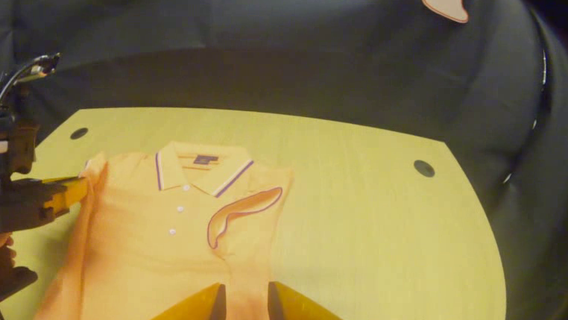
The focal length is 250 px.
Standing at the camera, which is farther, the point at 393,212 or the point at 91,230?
the point at 393,212

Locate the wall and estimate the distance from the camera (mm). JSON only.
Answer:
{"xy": [292, 66], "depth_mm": 508}

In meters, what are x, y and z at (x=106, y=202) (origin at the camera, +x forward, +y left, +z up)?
(0.298, 0.282, -0.071)

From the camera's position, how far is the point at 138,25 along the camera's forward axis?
0.42 m

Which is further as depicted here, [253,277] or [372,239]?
[372,239]

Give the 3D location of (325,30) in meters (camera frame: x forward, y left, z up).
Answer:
(0.442, -0.101, 0.320)

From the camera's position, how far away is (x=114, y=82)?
531 mm

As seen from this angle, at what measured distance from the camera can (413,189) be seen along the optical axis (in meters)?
0.41

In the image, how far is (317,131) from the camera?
548 mm

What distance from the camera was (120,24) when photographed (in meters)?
0.41

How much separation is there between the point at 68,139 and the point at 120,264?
484 mm

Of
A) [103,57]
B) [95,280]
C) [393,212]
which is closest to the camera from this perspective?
[95,280]

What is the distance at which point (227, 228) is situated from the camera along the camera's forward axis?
289mm

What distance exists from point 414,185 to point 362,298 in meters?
0.28

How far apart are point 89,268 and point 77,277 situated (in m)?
0.02

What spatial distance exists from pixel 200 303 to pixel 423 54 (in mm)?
641

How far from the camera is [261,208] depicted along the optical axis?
0.33m

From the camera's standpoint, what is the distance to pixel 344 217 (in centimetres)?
34.2
